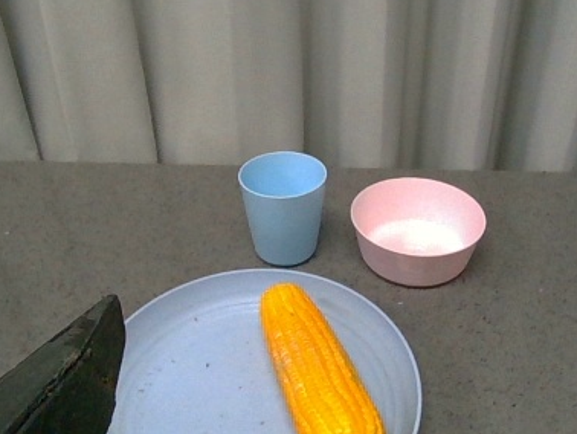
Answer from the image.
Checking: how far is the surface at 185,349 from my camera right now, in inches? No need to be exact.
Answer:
Close to 18 in.
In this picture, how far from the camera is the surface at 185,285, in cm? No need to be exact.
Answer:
48 cm, roughly.
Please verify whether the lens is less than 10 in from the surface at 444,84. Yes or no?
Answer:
no
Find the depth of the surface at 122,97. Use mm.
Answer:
Maybe 650 mm.
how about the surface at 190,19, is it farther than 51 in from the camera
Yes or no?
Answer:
no
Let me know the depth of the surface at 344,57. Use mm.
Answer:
Roughly 636 mm from the viewpoint.
